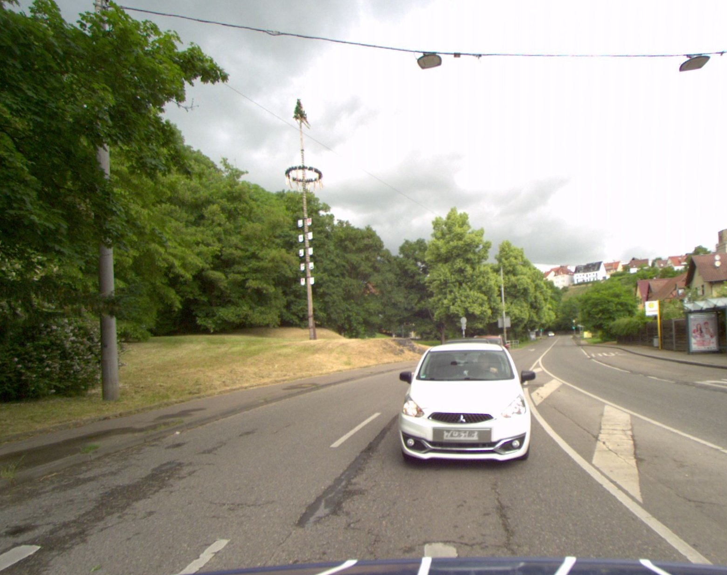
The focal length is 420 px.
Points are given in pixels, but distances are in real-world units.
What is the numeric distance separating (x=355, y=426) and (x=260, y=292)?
4104 centimetres

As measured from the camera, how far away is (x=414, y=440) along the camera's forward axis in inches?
183

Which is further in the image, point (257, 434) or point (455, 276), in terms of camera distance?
point (455, 276)

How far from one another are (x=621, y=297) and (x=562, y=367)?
1260 inches

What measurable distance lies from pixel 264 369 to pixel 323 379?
286 cm

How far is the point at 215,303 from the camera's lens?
42.1 m

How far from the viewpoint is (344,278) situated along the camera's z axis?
170 ft

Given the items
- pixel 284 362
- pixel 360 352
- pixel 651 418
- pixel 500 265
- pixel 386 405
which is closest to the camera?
pixel 651 418

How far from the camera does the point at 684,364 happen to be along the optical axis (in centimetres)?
1702

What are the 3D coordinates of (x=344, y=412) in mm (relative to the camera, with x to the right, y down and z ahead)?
(-410, 2940, 9893)

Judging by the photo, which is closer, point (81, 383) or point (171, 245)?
point (81, 383)

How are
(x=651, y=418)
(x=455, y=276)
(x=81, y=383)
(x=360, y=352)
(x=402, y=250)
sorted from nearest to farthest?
(x=651, y=418) → (x=81, y=383) → (x=360, y=352) → (x=455, y=276) → (x=402, y=250)

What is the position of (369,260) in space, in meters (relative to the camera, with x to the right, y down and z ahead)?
(1.26, -3.96, 65.25)

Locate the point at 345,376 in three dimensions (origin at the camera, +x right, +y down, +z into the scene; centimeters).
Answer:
(-73, 393, 1892)

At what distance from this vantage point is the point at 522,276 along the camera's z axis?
184ft

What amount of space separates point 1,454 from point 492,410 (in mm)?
7638

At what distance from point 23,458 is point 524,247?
229 ft

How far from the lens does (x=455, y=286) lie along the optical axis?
4454 cm

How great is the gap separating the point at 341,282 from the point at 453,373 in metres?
45.4

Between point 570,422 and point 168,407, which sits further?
point 168,407

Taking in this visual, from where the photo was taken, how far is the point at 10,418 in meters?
9.81

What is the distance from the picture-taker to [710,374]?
1320 centimetres

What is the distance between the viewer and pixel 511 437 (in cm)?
441
